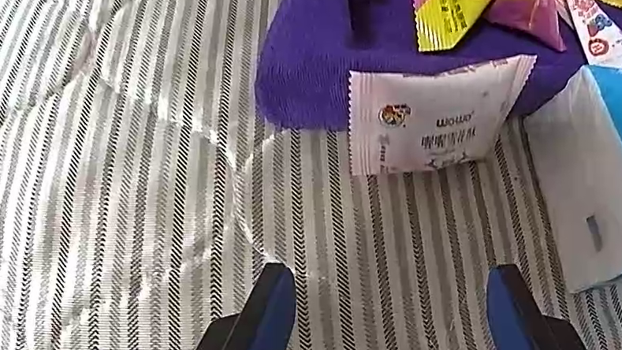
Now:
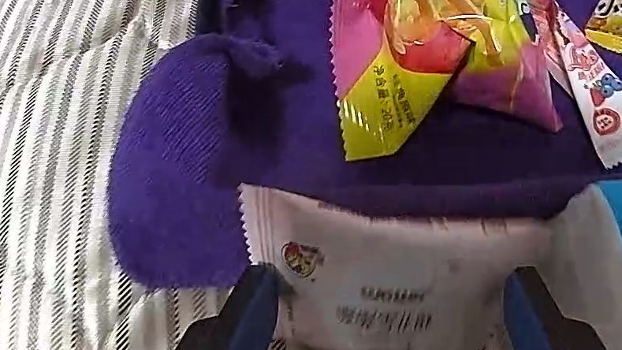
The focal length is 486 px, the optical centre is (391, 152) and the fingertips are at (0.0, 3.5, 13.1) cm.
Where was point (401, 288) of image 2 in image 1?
[458, 114]
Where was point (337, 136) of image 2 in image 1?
[413, 35]
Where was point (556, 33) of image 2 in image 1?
out of view
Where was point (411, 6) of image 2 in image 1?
out of view
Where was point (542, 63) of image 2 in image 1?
[552, 0]
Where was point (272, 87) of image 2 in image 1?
[367, 2]
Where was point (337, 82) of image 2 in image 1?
out of view
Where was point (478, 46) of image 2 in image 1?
out of view
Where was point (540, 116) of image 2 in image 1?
[550, 37]
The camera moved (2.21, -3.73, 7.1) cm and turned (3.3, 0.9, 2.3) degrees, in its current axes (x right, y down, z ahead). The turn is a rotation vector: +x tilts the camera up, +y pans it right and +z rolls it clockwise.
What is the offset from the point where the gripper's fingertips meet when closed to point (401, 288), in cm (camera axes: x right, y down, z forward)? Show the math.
Match in image 1: (458, 114)
Lens distortion: small
Corrected for the turn = (458, 114) rotated by (-3.3, -0.9, -2.3) degrees = (449, 140)
Disparity in y = 140 - 288 = -148 px
Pixels from centre = 140 - 152 = -12 px
Depth = (focal length * move down - pixels from centre * move ahead) / disparity = (486 * (-3.73) - (-12) * 7.1) / (-148) = (-1812.78 - (-85.2)) / (-148) = -1727.58 / (-148) = 11.7 cm
Right of the camera = (x - centre x) * depth / focal length = (401 - 391) * 11.7 / 486 = 0.2 cm
Down from the camera = (y - centre y) * depth / focal length = (288 - 152) * 11.7 / 486 = 3.3 cm
Offset = (right, down, depth) - fingertips = (0.2, 3.3, 11.7) - (0.0, 3.5, 13.1) = (0.2, -0.2, -1.4) cm
Between the fingers? yes
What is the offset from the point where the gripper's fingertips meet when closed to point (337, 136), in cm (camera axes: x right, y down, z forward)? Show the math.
Match in image 1: (413, 35)
Lens distortion: small
Corrected for the turn = (413, 35) rotated by (-3.3, -0.9, -2.3) degrees = (401, 64)
Disparity in y = 64 - 136 = -72 px
Pixels from centre = 64 - 152 = -88 px
Depth = (focal length * move down - pixels from centre * move ahead) / disparity = (486 * (-3.73) - (-88) * 7.1) / (-72) = (-1812.78 - (-624.8)) / (-72) = -1187.98 / (-72) = 16.5 cm
Right of the camera = (x - centre x) * depth / focal length = (337 - 391) * 16.5 / 486 = -1.8 cm
Down from the camera = (y - centre y) * depth / focal length = (136 - 152) * 16.5 / 486 = -0.5 cm
Offset = (right, down, depth) - fingertips = (-1.8, -0.5, 16.5) - (0.0, 3.5, 13.1) = (-1.8, -4.0, 3.4) cm
Between the fingers? no
